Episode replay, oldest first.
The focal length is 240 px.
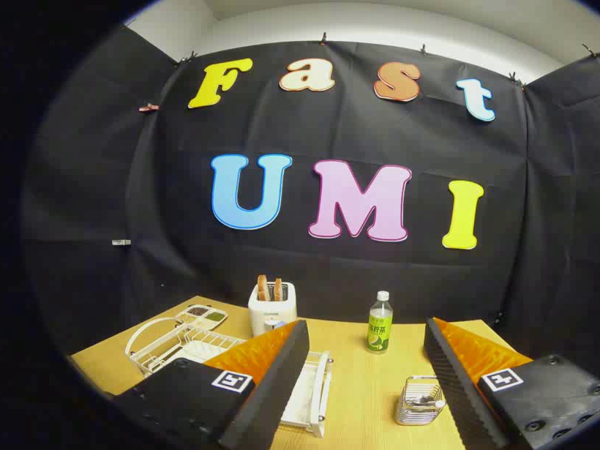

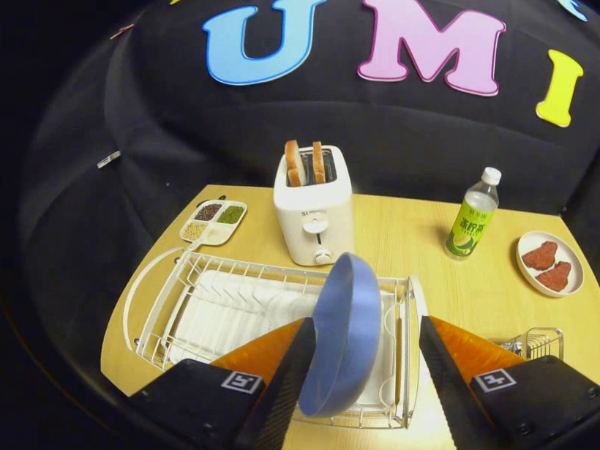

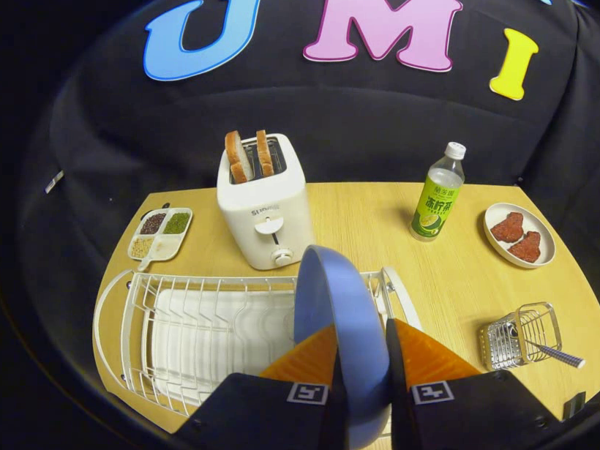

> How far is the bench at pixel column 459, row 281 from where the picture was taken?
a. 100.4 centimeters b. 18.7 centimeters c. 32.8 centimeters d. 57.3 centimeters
c
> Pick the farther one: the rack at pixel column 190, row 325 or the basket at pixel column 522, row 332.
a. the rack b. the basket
a
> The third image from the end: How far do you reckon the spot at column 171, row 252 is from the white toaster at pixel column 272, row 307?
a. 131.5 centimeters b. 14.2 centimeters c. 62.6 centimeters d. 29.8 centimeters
c
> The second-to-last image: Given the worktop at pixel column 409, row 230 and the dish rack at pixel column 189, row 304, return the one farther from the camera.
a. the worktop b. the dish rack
a
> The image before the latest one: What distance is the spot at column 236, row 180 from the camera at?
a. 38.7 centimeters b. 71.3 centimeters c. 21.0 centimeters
b
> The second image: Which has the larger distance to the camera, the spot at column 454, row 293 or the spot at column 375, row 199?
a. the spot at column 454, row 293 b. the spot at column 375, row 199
b
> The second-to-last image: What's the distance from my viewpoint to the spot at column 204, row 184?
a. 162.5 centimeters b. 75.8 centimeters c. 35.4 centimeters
b
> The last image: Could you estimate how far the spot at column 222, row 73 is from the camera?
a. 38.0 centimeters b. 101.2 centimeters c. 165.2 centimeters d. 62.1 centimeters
a
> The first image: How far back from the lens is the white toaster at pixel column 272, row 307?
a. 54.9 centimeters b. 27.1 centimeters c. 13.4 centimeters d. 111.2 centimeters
a
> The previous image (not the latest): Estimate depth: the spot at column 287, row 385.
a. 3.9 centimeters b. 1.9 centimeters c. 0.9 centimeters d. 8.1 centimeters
d
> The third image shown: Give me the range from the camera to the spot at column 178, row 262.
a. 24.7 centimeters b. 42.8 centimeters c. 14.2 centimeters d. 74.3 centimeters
b
